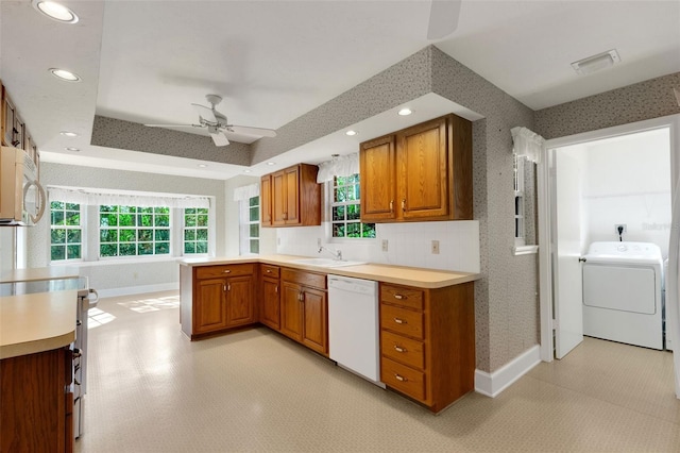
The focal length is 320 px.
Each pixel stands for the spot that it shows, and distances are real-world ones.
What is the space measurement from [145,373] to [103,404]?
496 millimetres

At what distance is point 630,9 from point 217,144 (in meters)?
3.15

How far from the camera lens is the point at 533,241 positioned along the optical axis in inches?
121

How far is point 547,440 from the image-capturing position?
1.88 m

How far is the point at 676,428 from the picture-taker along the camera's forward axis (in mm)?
1994

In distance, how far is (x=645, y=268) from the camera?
3293 mm

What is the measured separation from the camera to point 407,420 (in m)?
2.09

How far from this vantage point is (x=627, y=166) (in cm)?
394

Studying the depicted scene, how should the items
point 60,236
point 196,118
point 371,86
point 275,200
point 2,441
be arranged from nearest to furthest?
point 2,441
point 371,86
point 196,118
point 275,200
point 60,236

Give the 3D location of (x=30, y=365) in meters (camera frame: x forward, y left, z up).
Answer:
(1.03, 1.00, -0.45)

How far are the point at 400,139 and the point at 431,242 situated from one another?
951 mm

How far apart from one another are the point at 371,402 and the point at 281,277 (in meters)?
1.75

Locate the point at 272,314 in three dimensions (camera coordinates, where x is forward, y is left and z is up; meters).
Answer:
(3.78, 0.80, -1.04)

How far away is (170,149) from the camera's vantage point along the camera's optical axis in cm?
381

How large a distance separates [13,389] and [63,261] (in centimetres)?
590

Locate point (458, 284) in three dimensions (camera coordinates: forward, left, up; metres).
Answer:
(2.38, -0.88, -0.43)

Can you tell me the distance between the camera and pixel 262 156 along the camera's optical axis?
13.4 feet

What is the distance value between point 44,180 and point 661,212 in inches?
341

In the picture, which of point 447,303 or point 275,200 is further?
point 275,200

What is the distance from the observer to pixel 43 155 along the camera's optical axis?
470 cm

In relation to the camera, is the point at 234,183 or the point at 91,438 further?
the point at 234,183

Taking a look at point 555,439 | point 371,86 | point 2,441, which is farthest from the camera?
point 371,86
